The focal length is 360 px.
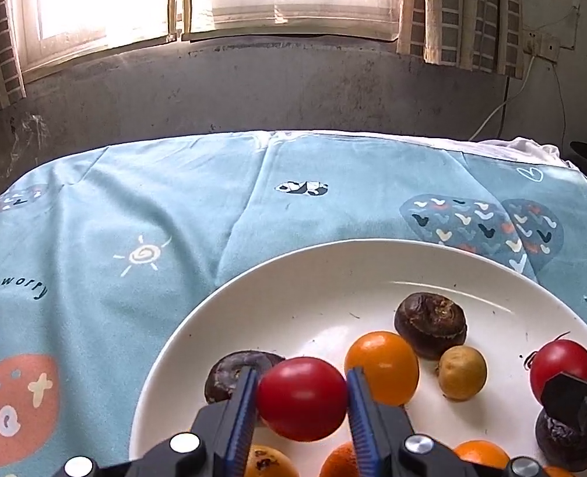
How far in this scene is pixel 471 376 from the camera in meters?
0.15

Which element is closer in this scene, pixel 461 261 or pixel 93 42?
pixel 461 261

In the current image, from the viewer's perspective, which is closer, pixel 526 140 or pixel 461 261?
pixel 461 261

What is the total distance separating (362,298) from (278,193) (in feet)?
0.56

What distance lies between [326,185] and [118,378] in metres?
0.28

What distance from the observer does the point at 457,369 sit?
156 mm

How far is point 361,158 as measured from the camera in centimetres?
42.0

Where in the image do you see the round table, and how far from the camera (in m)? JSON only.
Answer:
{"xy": [97, 242], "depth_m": 0.267}

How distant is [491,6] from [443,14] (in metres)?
0.18

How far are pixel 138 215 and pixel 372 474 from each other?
303 mm

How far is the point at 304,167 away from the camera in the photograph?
1.333 ft

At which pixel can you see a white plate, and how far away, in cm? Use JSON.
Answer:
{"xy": [330, 277], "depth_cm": 22.3}

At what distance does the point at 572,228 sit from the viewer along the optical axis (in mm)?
282

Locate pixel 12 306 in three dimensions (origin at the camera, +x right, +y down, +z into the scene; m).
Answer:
(-0.213, 0.043, 0.206)

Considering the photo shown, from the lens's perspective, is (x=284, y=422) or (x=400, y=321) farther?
(x=400, y=321)

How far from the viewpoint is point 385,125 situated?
3.141ft

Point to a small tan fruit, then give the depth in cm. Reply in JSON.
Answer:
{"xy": [461, 373], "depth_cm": 15.5}

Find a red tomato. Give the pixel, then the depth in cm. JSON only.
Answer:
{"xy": [302, 399], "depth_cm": 9.8}

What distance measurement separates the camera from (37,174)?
444 mm

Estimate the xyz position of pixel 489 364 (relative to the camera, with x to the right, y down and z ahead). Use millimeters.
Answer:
(116, 71, 180)

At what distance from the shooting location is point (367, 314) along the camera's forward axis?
21.3 cm
